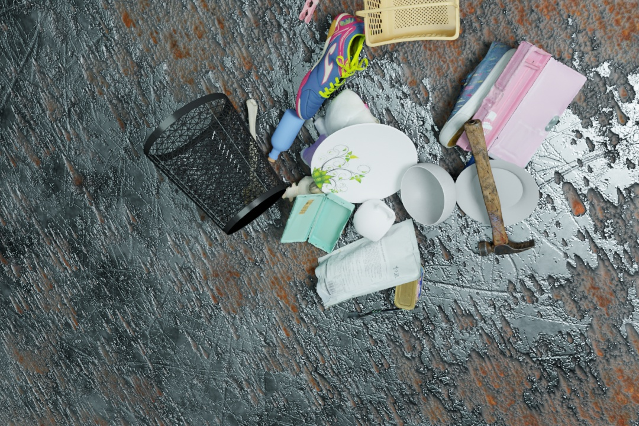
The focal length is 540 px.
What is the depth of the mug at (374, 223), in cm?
121.0
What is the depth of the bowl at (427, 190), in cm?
116.7
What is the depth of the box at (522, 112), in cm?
107.1
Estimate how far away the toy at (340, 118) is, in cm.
120.2
